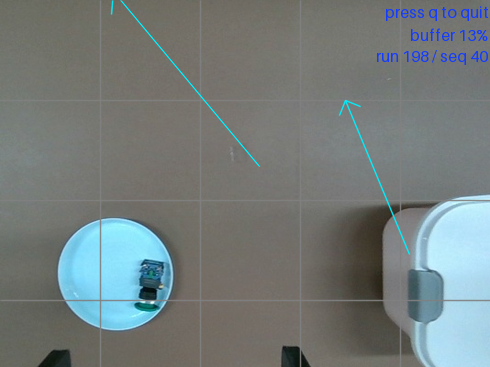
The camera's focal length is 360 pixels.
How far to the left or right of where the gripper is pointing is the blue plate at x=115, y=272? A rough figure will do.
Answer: Something like 13 centimeters to the left.
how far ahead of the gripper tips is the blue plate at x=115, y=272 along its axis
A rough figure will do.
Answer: Looks like 42 centimeters.
